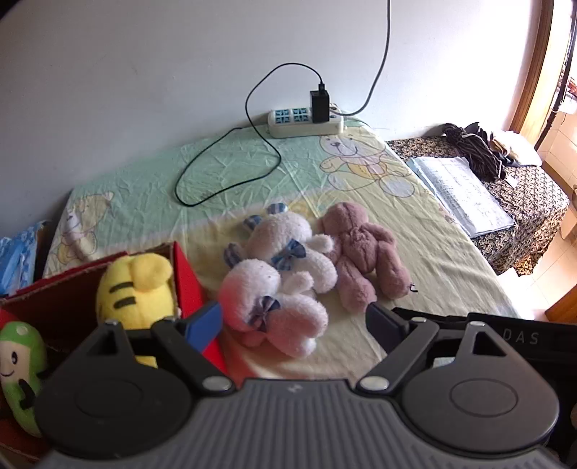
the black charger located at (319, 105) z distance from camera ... 499 millimetres.
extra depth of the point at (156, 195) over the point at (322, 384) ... 395 millimetres.
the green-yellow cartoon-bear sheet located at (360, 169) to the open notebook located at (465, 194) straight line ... 340 millimetres.
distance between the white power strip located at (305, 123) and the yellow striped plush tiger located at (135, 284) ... 489 millimetres.
